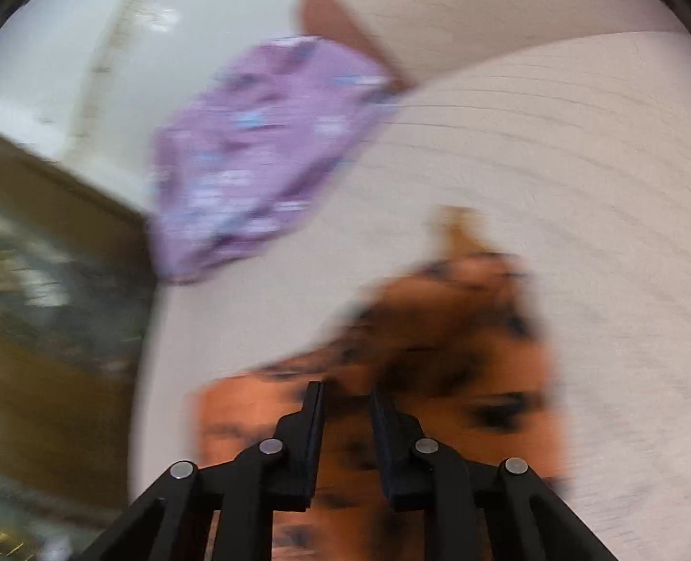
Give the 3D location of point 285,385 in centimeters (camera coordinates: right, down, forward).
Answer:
(-3.4, 6.0, 16.1)

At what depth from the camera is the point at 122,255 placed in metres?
0.790

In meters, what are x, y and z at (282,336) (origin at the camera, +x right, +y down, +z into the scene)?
(-0.052, 0.046, 0.238)

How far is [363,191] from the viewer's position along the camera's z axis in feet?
0.851

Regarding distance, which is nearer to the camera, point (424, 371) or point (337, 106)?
point (424, 371)

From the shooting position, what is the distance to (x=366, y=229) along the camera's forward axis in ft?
0.762

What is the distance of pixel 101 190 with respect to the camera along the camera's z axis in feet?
2.415

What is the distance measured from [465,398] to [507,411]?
1.8 centimetres

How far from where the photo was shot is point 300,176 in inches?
11.92

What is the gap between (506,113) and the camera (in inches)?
7.62

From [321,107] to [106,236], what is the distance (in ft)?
2.935

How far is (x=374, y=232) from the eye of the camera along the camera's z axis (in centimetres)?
22.6

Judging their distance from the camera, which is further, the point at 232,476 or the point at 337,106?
the point at 337,106

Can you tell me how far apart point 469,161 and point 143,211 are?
1.063m

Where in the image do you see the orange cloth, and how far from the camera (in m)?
(434, 381), 0.111 m

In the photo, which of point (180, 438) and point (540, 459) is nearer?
point (540, 459)

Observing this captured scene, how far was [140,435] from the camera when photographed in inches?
15.65

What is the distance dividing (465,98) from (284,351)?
0.291 m
